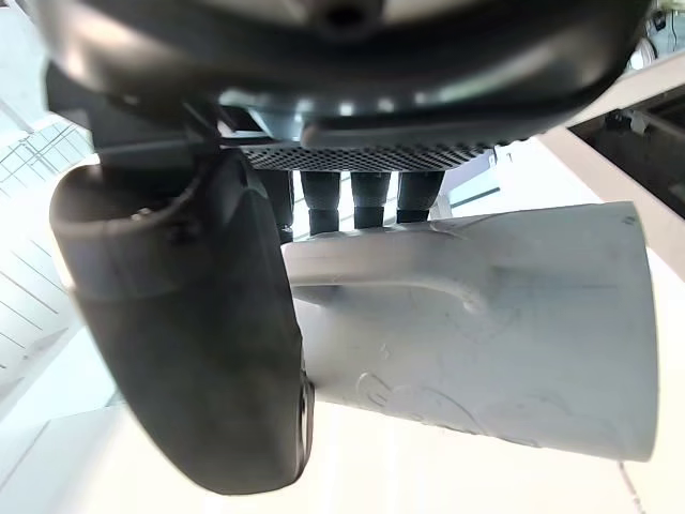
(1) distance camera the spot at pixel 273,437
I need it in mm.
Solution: Roughly 68mm.
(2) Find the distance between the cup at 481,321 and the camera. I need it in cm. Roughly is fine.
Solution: Roughly 8cm.
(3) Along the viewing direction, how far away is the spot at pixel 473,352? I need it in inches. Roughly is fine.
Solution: Roughly 3in.
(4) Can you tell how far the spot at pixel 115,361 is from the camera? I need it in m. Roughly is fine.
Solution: Roughly 0.05m.
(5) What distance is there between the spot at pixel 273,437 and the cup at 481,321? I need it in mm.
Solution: Roughly 56mm.
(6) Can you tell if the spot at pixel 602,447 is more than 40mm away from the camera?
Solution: Yes.
